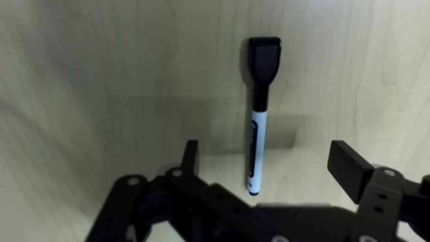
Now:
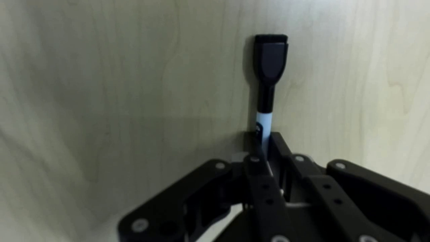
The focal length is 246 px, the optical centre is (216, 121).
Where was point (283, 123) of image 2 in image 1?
[278, 121]
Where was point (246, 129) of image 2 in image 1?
[243, 124]
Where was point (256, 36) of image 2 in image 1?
[251, 39]
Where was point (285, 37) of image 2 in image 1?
[278, 40]
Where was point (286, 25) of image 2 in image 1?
[280, 28]
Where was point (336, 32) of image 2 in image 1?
[330, 34]
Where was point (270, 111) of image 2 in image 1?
[265, 109]
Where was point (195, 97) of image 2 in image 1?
[194, 97]
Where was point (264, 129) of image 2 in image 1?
[259, 127]
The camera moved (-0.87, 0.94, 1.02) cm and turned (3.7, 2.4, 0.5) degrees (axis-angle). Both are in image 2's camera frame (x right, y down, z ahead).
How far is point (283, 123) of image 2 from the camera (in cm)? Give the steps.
Same point in image 1: (278, 121)
Lens distortion: small
Corrected for the turn = (278, 121) rotated by (-3.7, -2.4, -0.5) degrees = (267, 136)
Shift in x = 267 - 283 = -16 px
Pixels from centre = 267 - 216 = 51 px
Depth = (focal length * move right - pixels from centre * move ahead) / shift = (246 * (-0.87) - 51 * 1.02) / (-16) = (-214.02 - 52.02) / (-16) = -266.04 / (-16) = 16.6 cm
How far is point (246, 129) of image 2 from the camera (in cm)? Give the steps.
Same point in image 1: (243, 124)
Lens distortion: small
Corrected for the turn = (243, 124) rotated by (-3.7, -2.4, -0.5) degrees = (233, 140)
Shift in x = 233 - 246 = -13 px
Pixels from centre = 233 - 216 = 17 px
Depth = (focal length * move right - pixels from centre * move ahead) / shift = (246 * (-0.87) - 17 * 1.02) / (-13) = (-214.02 - 17.34) / (-13) = -231.36 / (-13) = 17.8 cm
